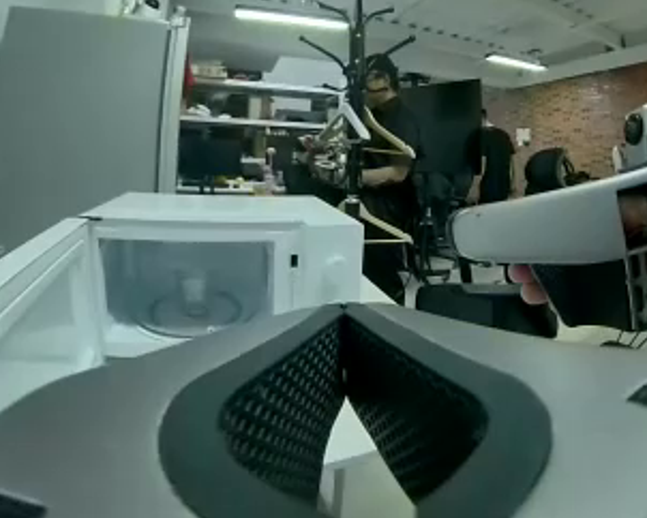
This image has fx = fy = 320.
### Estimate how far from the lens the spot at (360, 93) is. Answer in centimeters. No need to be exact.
90 centimeters.

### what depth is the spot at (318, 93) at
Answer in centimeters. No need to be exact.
316 centimeters.

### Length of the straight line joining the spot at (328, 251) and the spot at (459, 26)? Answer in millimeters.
4062 millimeters.

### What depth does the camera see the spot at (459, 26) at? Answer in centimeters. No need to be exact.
301 centimeters.

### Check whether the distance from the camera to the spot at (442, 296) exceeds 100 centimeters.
Yes.

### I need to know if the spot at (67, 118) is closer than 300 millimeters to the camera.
No.

